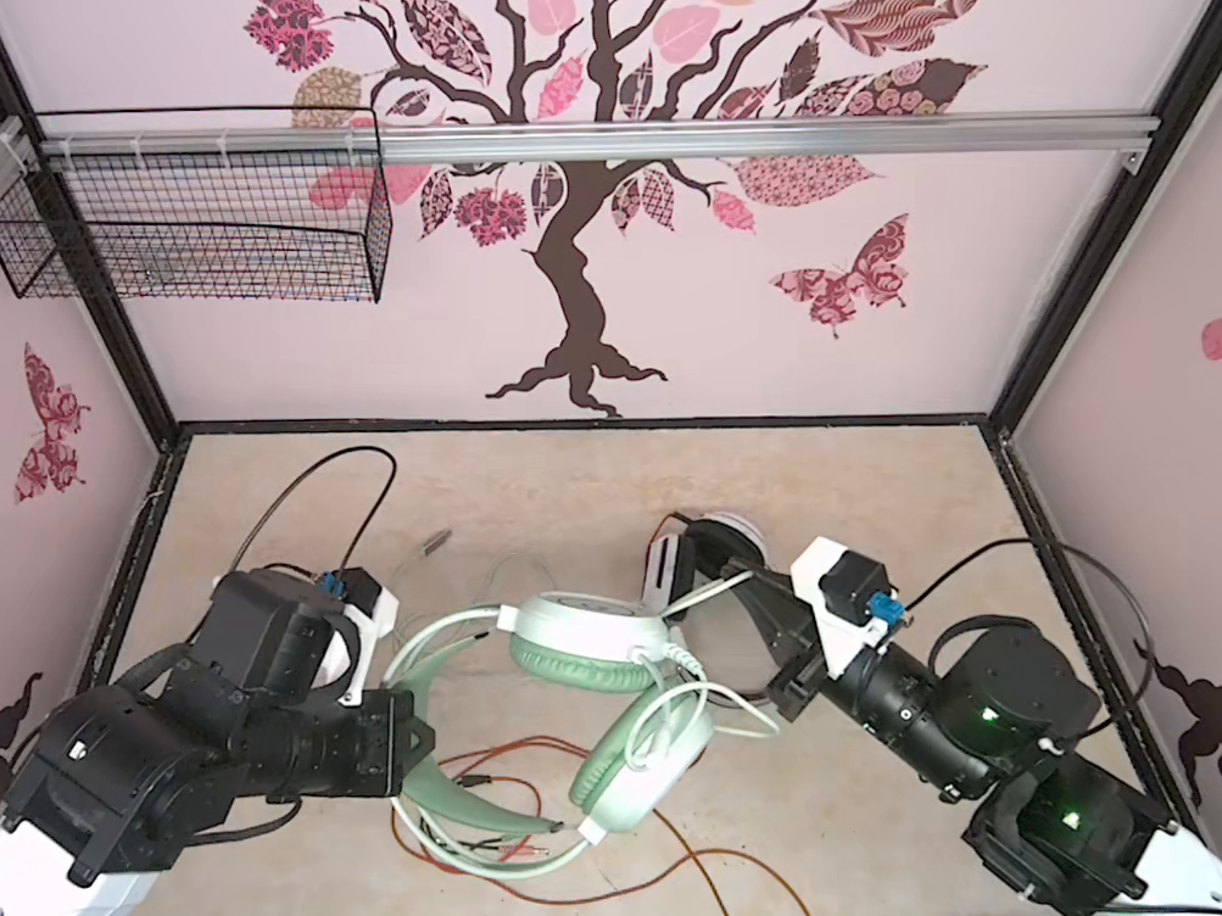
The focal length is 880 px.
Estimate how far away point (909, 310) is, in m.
1.155
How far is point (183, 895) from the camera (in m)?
0.842
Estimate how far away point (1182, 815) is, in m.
0.939
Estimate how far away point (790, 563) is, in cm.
108.6
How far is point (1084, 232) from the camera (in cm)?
105.9
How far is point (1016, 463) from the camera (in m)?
1.246
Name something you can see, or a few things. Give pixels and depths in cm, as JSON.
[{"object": "black wire basket", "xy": [201, 205], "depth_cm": 96.2}, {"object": "red headphone cable", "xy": [695, 861], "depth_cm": 86.2}]
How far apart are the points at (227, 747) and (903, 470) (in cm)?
99.0
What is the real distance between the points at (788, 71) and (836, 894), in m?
0.824
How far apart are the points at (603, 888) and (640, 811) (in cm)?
37.3
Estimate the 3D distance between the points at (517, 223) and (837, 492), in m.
0.539
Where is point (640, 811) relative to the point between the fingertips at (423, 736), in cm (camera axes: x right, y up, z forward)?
14.7, -1.1, -13.0
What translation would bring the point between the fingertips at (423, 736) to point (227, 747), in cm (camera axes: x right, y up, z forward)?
-7.1, 4.7, -20.3
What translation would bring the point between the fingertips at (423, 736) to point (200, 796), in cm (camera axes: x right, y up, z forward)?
-7.5, 3.1, -22.9
